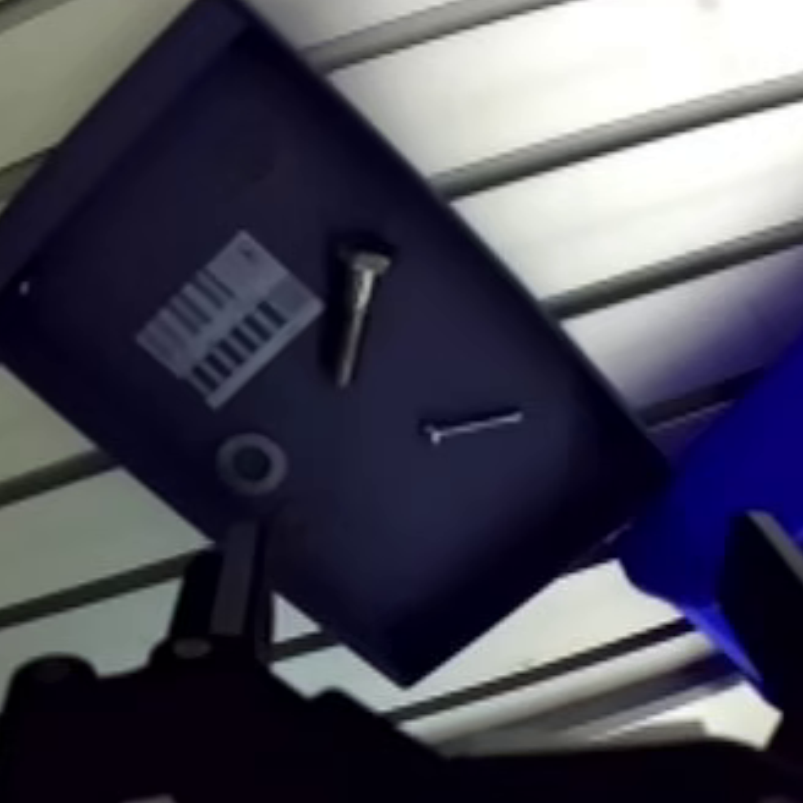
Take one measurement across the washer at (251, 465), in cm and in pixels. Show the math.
True size ≈ 2.4 cm
Opposite edges: (216, 465), (287, 465)
Size in the image = 287 − 216 = 71 px
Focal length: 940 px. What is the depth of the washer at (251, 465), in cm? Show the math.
Distance from the camera = focal length × true size / size in the image = 940 × 2.4 / 71 = 31.8 cm
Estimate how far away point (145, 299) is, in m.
0.287
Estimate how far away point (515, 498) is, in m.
0.324
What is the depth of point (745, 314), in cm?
30.3
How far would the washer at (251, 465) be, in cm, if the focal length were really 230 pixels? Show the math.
Distance from the camera = focal length × true size / size in the image = 230 × 2.4 / 71 = 7.8 cm
